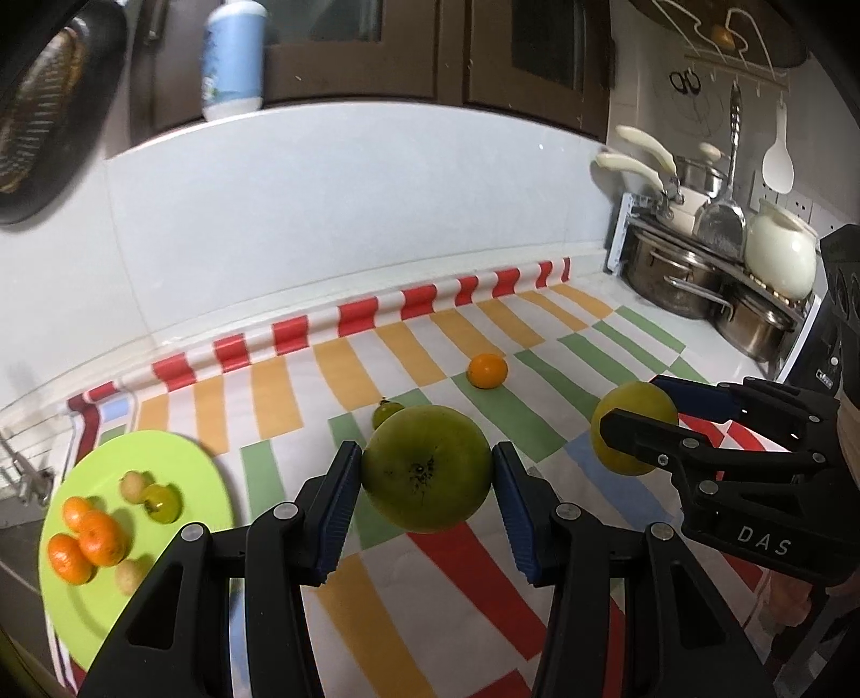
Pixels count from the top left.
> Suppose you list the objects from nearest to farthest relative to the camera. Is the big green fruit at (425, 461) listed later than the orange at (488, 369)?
No
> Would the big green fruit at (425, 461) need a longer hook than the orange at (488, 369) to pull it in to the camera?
No
